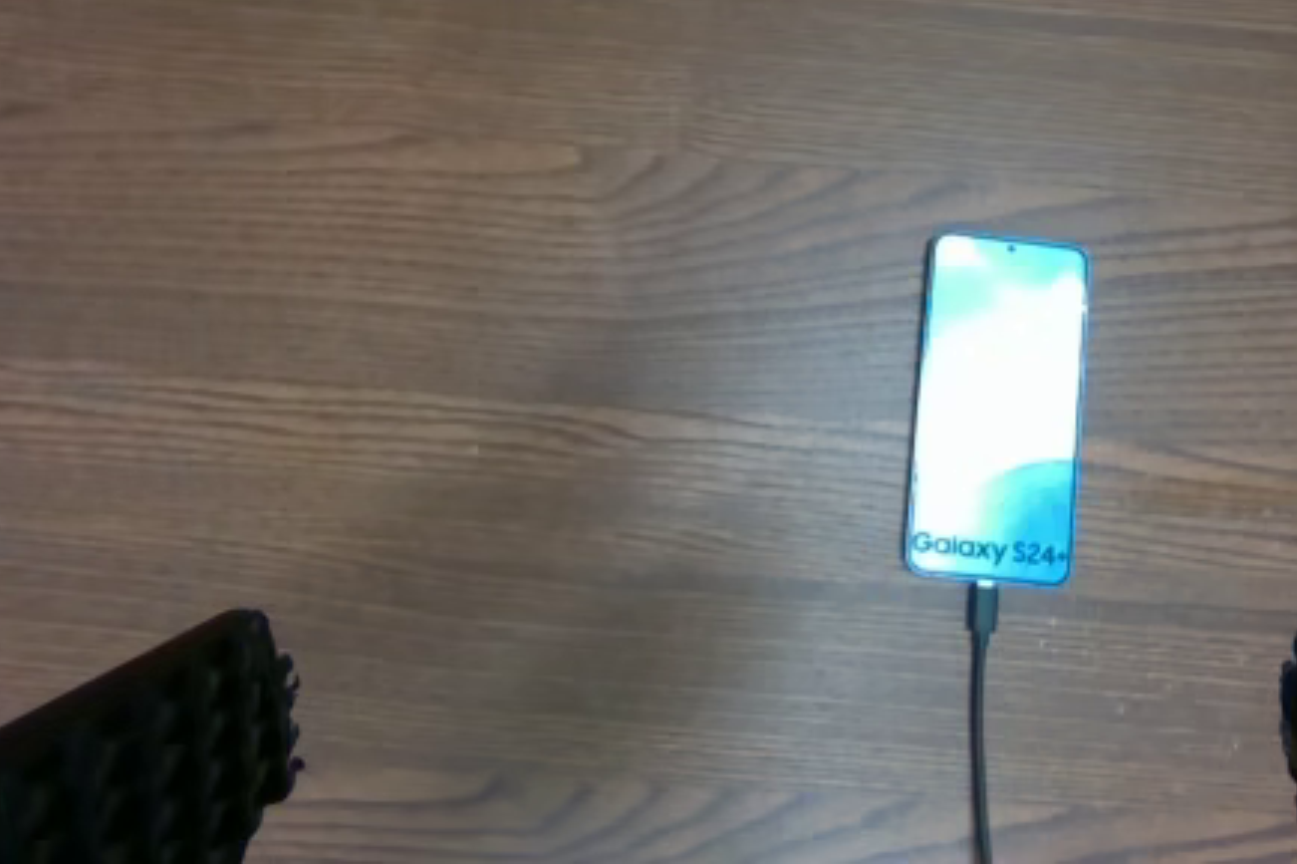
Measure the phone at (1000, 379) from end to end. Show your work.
Real size: about 15.7 cm
Opposite edges: (988, 579), (1010, 236)
Apparent size = sqrt((1010 - 988)^2 + (579 - 236)^2) = 344 px
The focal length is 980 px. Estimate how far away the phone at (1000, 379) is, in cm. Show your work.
Distance = focal length * real size / apparent size = 980 * 15.7 / 344 = 44.7 cm
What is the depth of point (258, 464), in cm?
43.2
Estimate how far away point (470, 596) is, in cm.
42.9
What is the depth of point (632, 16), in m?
0.47
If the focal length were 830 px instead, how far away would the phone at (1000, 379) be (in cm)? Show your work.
Distance = focal length * real size / apparent size = 830 * 15.7 / 344 = 37.9 cm
